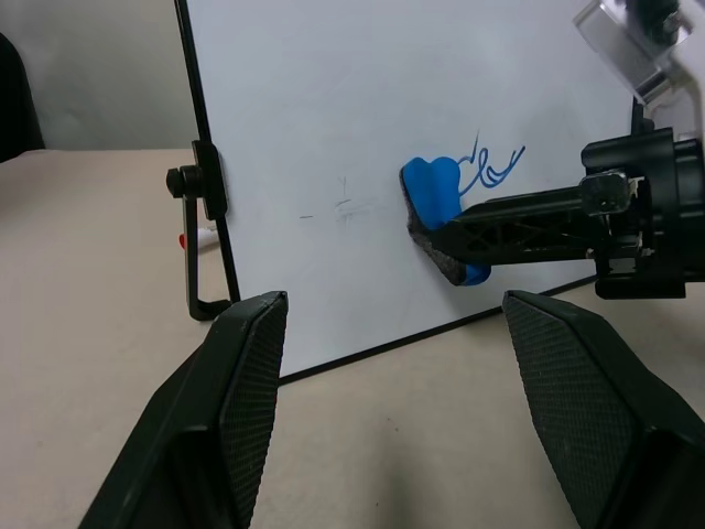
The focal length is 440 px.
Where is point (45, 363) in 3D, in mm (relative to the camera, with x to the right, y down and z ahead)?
(-174, 55, 244)

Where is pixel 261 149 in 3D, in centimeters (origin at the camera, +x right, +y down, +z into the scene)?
(-4.0, -5.2, 19.3)

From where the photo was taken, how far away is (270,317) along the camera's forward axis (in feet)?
0.283

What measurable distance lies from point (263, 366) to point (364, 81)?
165 millimetres

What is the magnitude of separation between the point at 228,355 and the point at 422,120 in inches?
7.29

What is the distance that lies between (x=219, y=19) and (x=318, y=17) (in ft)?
0.141

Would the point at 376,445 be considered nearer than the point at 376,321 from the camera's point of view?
Yes

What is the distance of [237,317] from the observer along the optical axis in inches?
3.12

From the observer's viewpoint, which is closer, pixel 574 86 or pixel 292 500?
pixel 292 500

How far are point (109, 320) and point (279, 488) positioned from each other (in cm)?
17.4

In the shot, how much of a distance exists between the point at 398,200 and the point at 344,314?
0.217 ft

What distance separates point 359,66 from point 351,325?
0.129 metres

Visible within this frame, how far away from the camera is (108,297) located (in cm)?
30.2

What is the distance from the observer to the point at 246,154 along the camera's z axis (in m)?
0.191

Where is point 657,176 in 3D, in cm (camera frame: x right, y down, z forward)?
(10.3, -3.0, 14.5)

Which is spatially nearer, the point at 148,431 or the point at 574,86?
the point at 148,431

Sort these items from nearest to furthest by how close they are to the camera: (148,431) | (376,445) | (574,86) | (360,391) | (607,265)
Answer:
(148,431) < (607,265) < (376,445) < (360,391) < (574,86)

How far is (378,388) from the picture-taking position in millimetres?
220

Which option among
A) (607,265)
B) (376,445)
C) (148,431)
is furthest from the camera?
(376,445)

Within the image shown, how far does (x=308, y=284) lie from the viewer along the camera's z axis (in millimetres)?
217

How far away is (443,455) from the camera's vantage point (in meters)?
0.185

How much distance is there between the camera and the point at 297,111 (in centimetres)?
19.6

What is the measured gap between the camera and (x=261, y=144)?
0.193 m
